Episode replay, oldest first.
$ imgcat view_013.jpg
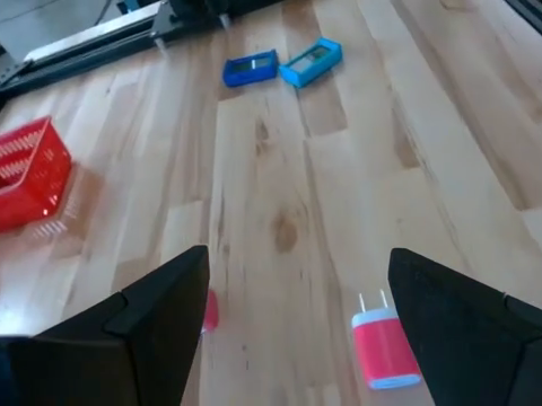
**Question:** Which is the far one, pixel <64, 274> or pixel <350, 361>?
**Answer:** pixel <64, 274>

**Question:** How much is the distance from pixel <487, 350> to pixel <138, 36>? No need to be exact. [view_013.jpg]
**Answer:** 64 cm

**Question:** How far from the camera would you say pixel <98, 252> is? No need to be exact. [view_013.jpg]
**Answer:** 33 cm

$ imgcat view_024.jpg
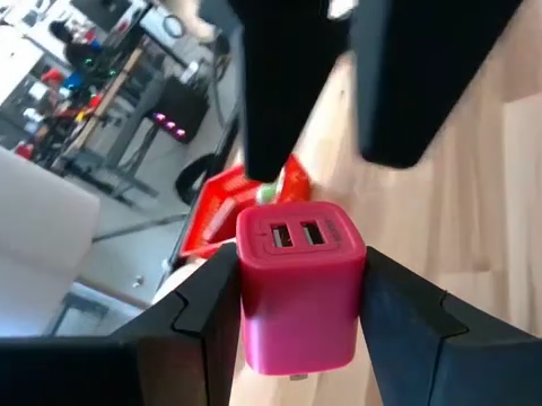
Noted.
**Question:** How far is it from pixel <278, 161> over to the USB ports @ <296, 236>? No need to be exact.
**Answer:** 4 cm

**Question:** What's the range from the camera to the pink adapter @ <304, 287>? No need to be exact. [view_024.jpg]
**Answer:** 9 cm

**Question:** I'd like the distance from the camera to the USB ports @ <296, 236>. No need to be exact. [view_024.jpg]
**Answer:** 10 cm

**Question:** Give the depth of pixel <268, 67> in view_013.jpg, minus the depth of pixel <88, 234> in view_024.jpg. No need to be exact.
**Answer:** 11 cm

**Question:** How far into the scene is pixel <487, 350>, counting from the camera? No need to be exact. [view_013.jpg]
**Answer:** 7 cm

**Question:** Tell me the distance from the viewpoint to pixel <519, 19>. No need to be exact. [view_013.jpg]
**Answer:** 35 cm

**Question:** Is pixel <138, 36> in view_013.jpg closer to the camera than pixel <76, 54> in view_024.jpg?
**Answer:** yes

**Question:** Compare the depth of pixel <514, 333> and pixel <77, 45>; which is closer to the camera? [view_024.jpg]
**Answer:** pixel <514, 333>

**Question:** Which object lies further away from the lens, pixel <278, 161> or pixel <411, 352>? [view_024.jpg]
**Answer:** pixel <278, 161>

